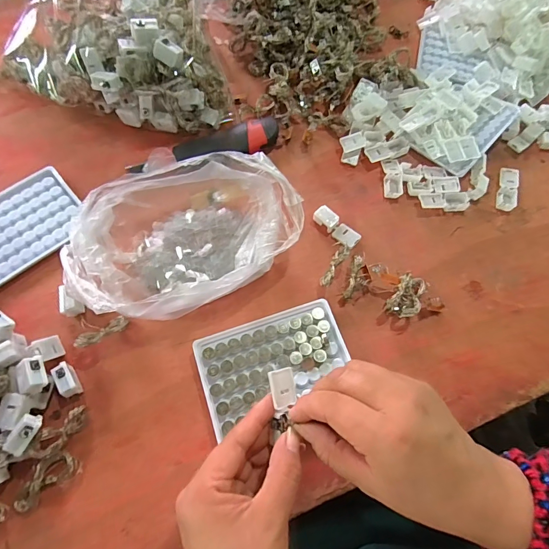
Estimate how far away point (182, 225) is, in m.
0.330
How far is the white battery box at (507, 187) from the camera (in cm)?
43.3
